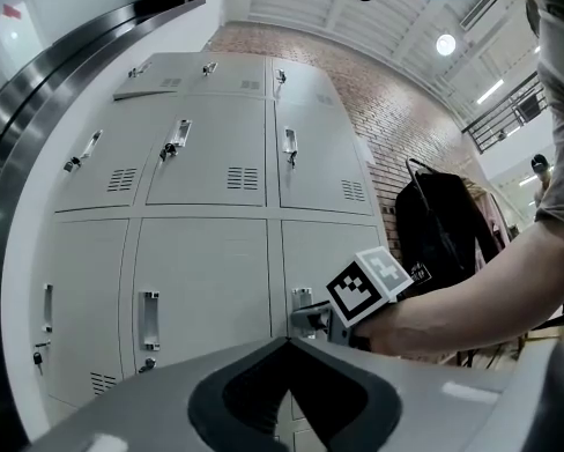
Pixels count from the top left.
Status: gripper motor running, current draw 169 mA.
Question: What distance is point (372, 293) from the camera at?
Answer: 16.5 cm

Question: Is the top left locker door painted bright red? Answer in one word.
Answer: No

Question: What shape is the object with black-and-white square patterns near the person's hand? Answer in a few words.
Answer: A cube.

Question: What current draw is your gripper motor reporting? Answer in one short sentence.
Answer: My gripper motor is reporting a current draw of 169 mA.

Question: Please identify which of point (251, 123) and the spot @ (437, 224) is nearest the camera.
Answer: point (251, 123)

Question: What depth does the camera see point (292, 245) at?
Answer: 36.4 cm

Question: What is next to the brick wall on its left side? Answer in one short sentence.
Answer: The grey lockers are next to the brick wall.

